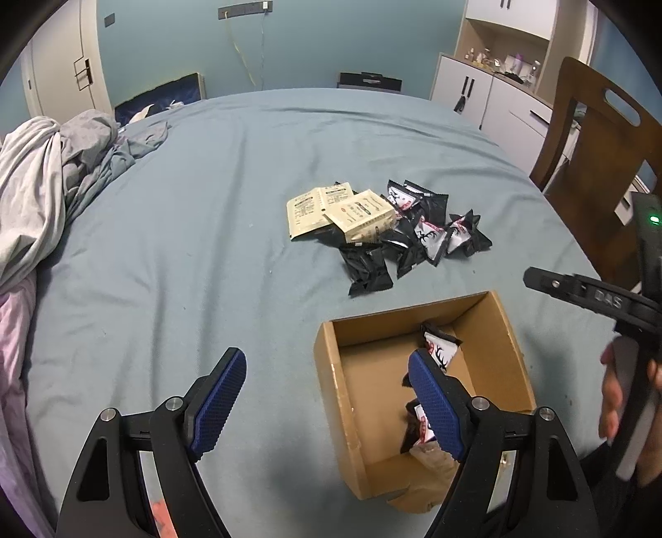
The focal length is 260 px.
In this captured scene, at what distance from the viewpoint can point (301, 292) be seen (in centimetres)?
27.5

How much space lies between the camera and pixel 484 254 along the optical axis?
1.094ft

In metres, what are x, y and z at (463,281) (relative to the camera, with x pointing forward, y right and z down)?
(0.304, 0.178, -0.002)

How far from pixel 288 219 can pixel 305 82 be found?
1.57 m

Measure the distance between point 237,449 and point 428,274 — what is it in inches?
11.35

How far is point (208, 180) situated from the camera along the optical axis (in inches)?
14.75

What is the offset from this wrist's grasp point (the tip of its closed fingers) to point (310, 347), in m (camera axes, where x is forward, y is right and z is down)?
(0.112, -0.017, 0.028)

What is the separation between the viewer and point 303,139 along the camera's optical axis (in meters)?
0.46

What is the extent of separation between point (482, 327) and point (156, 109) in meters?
1.79

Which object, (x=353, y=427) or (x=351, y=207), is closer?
(x=353, y=427)

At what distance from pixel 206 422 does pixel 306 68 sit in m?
1.83

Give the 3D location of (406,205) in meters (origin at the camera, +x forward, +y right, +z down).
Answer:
(0.332, 0.108, -0.108)

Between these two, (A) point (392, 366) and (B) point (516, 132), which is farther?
(B) point (516, 132)

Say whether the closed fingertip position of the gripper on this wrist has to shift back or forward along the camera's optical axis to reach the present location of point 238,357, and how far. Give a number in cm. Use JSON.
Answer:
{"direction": "back", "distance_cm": 2.5}

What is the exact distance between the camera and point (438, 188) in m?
0.41

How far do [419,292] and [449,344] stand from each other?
0.08 meters

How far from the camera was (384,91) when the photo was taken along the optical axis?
4.266 ft

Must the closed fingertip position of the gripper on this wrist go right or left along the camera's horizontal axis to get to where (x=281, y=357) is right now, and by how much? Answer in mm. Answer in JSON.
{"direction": "left", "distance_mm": 45}

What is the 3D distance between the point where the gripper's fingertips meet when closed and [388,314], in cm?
7.9

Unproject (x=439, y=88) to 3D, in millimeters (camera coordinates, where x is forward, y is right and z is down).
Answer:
(1336, 812, -1423)

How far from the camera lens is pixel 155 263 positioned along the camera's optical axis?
0.28 meters

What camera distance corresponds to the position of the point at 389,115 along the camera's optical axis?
588mm

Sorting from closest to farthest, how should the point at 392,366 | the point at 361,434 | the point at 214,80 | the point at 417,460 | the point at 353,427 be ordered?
the point at 353,427, the point at 417,460, the point at 361,434, the point at 392,366, the point at 214,80

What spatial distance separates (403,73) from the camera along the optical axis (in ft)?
4.23

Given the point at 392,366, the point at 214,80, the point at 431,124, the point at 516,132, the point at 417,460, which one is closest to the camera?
the point at 417,460

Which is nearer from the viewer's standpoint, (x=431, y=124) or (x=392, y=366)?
(x=392, y=366)

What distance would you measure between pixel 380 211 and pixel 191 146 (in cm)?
45.2
